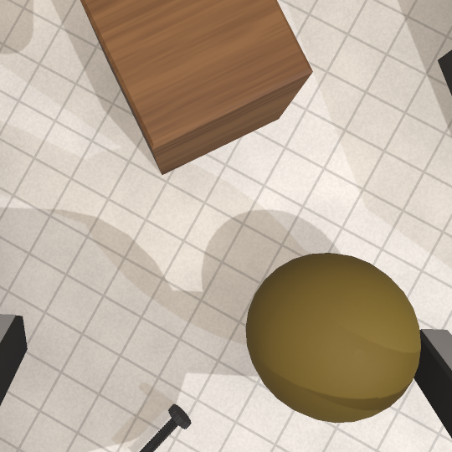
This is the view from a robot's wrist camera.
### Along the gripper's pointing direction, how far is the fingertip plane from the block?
approximately 8 mm

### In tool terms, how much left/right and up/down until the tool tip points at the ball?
22 mm to the right, then 16 mm up

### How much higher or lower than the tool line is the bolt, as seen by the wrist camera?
29 mm down

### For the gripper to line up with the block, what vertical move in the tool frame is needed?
65 mm up

